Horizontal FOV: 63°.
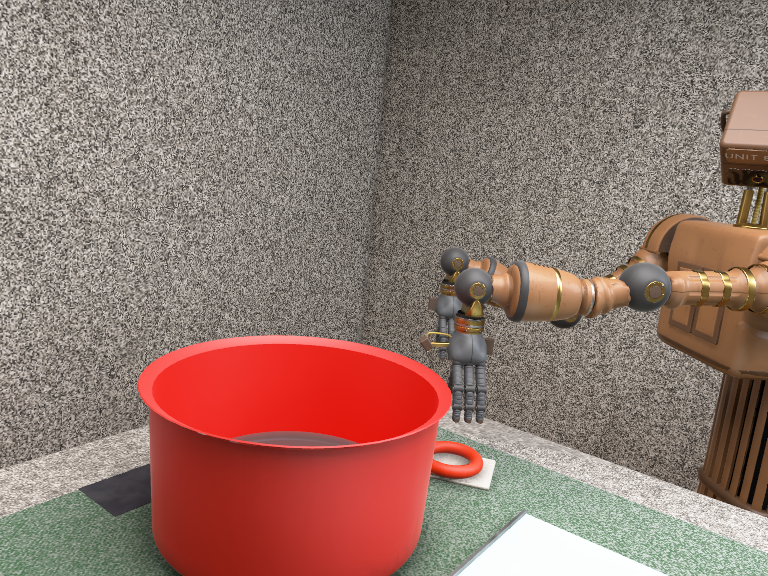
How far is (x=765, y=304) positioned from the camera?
122.4 cm

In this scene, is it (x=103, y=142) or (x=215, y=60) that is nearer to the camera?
(x=103, y=142)

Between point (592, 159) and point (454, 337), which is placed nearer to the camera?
point (454, 337)

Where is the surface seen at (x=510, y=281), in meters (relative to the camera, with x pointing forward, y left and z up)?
(1.189, -0.242, 0.012)

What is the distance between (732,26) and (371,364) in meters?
2.098

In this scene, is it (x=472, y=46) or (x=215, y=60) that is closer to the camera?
(x=215, y=60)

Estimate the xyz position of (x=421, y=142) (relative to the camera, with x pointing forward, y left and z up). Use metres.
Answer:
(3.237, -0.195, 0.758)

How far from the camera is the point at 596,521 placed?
1.138 meters

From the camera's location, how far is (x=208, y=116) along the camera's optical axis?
251.8 cm

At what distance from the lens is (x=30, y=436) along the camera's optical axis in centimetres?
219.2

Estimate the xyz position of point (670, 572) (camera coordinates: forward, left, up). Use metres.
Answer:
(1.006, -0.464, -0.461)

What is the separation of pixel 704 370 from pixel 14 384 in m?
2.591

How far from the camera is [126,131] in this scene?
2256mm

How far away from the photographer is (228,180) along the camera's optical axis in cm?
265.7

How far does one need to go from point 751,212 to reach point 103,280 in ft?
8.047

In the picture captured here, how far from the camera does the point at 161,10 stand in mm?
2273

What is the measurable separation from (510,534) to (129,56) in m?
2.035

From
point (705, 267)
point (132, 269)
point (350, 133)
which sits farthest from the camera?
point (350, 133)

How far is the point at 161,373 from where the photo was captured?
1.003 m

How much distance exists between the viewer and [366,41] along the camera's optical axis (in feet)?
10.413

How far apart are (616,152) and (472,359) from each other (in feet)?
5.959

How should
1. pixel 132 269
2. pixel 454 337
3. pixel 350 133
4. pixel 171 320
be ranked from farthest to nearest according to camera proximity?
pixel 350 133 > pixel 171 320 > pixel 132 269 > pixel 454 337

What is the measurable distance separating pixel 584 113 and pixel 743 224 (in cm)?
139.2
